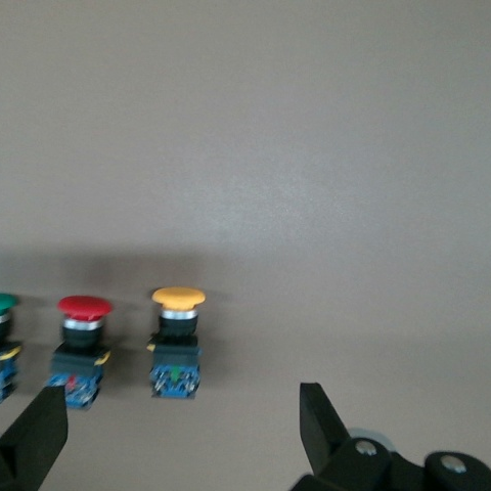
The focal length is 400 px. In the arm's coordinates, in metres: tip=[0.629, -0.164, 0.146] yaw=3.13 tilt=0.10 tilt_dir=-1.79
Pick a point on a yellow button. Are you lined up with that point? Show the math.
Yellow button: pixel (176, 344)
Where the gripper would land: (189, 324)
Offset right in the picture ≈ -0.010 m
Offset up in the picture ≈ -0.015 m
Picture right, in the arm's axes = (cos(yaw), sin(yaw)) = (cos(3.13), sin(3.13)) = (-1.000, 0.012)
Picture up, in the arm's axes = (-sin(yaw), cos(yaw)) = (-0.012, -1.000)
Move = offset right × picture right + offset up × picture up = -0.010 × (-1.000, 0.012) + (-0.015) × (-0.012, -1.000) = (0.010, 0.015) m
New position = tip + move = (0.629, -0.164) + (0.010, 0.015) = (0.639, -0.149) m
Distance to move = √(0.010² + 0.015²) = 0.018 m
Lined up (within 0.02 m)? 0.018 < 0.02, so yes
